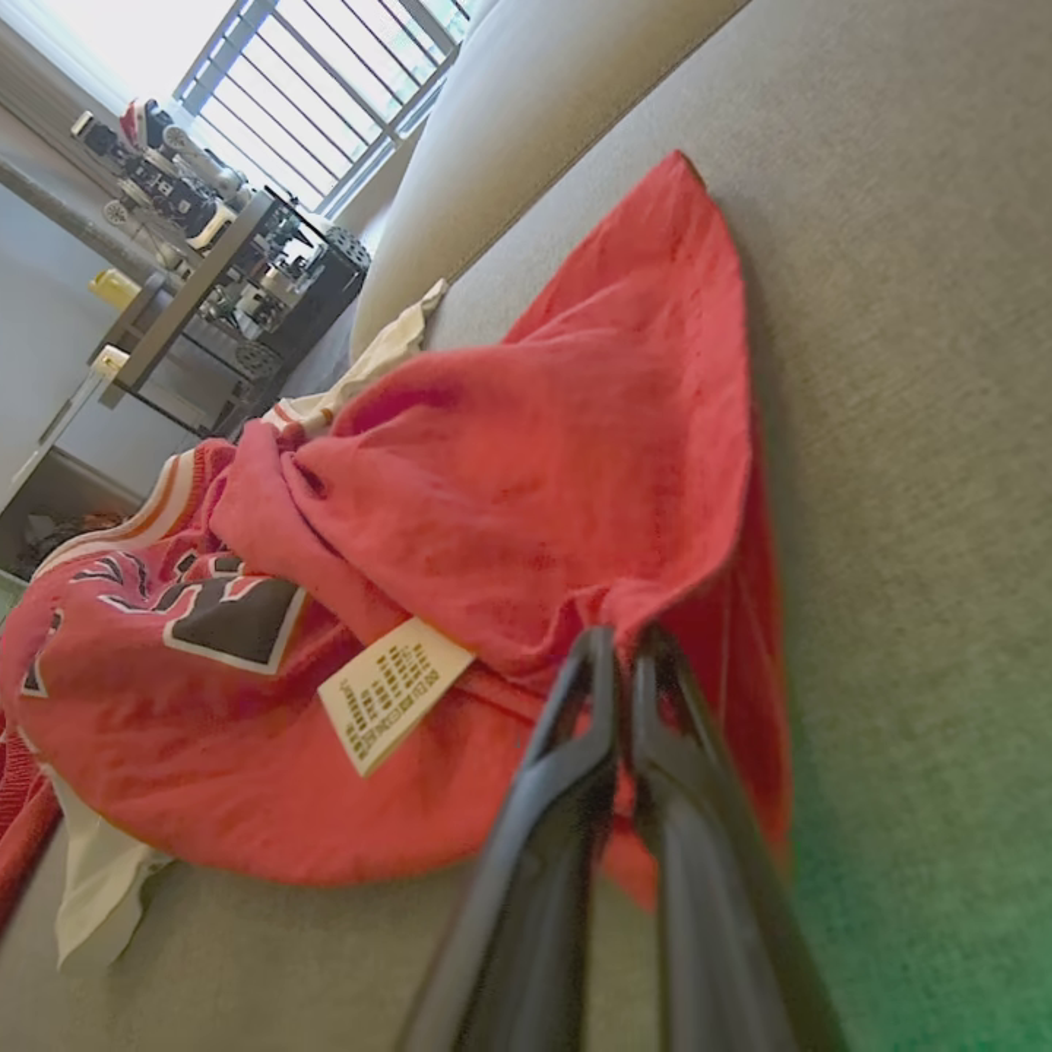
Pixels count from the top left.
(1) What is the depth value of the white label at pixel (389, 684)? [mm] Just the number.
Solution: 137
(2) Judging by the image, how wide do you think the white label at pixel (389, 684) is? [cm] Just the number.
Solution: 2.7
